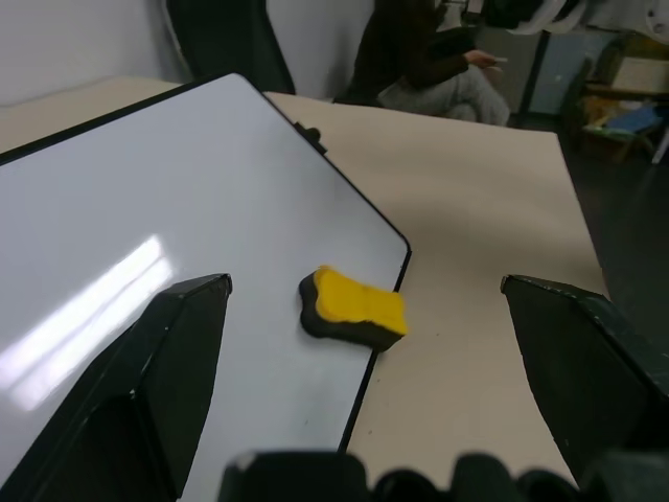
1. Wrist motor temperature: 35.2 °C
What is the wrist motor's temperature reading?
The wrist motor's temperature reads 35.2 °C.
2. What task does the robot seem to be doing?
Probably picking up or using an eraser.
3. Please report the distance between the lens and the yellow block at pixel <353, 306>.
0.230 m
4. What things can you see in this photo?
I can see a whiteboard, a yellow and black eraser, a light-coloured table, a dark chair, a seated person and the gripper's dark fingers.
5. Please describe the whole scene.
A whiteboard with a dark frame lies on a pale table, with a yellow and black eraser resting near its edge between two dark gripper fingers. Light reflects off the board on the left. In the background there is a dark chair, a seated person, and some cluttered items on the right.
